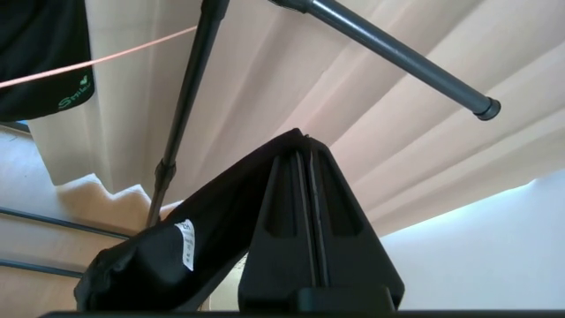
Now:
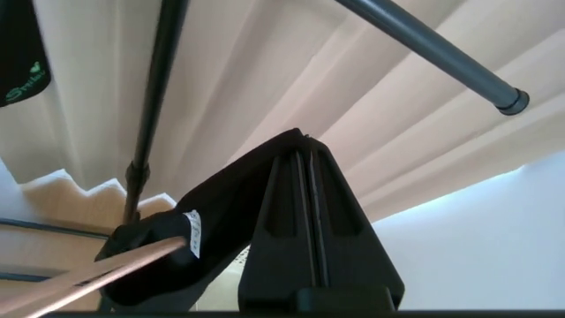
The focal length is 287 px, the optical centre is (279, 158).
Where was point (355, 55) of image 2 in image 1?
[360, 72]
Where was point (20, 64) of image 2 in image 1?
[72, 78]
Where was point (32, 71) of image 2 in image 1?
[81, 83]
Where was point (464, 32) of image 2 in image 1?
[460, 52]
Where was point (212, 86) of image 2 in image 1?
[231, 99]
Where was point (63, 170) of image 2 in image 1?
[93, 174]
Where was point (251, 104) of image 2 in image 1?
[266, 116]
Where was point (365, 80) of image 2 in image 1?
[370, 96]
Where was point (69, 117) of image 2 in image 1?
[105, 124]
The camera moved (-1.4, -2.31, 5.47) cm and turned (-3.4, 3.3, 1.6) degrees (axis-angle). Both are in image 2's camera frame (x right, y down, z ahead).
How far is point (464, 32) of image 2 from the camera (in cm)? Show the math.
Same point in image 1: (460, 52)
Lens distortion: small
Without the rotation = (460, 52) rotated by (3.4, -3.3, -1.6) degrees = (438, 31)
Disparity in x = 438 − 464 = -26 px
Pixels from centre = 438 − 279 = 159 px
Depth = (focal length × move right − pixels from centre × move ahead) / disparity = (287 × (-1.4) − 159 × 5.47) / (-26) = (-401.8 − 869.73) / (-26) = -1271.53 / (-26) = 48.9 cm
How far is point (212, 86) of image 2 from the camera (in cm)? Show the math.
Same point in image 1: (231, 99)
Lens distortion: small
Without the rotation = (231, 99) rotated by (3.4, -3.3, -1.6) degrees = (211, 82)
Disparity in y = 82 − 86 = -4 px, too small to triangulate
Depth by eye ≈ 65.3 cm
